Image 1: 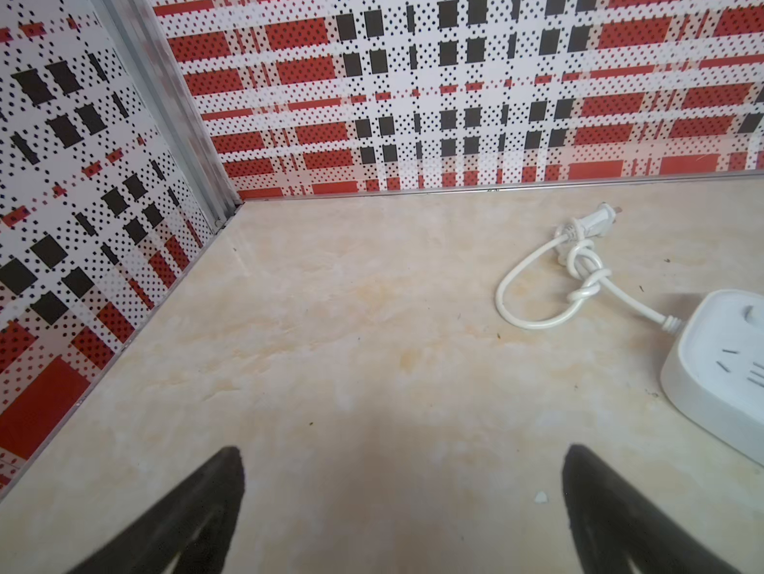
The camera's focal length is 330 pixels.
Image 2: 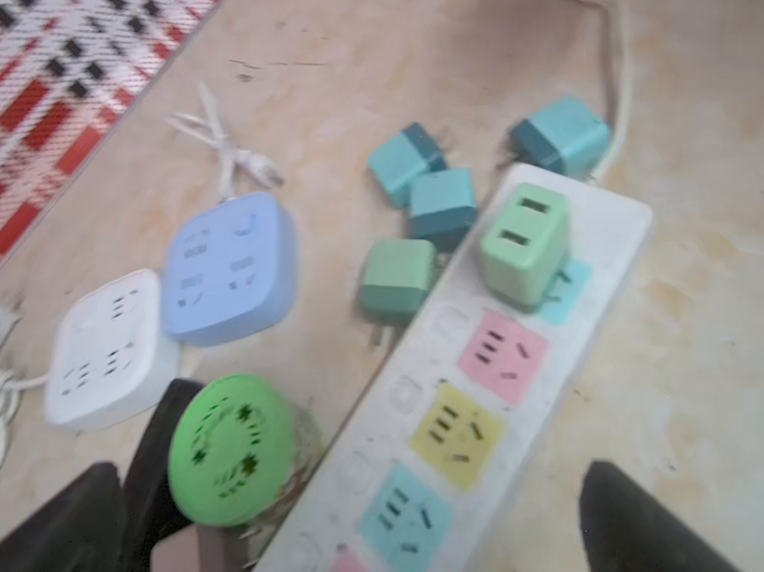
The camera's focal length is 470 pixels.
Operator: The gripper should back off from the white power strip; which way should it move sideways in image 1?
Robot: left
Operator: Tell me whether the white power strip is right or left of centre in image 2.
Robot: right
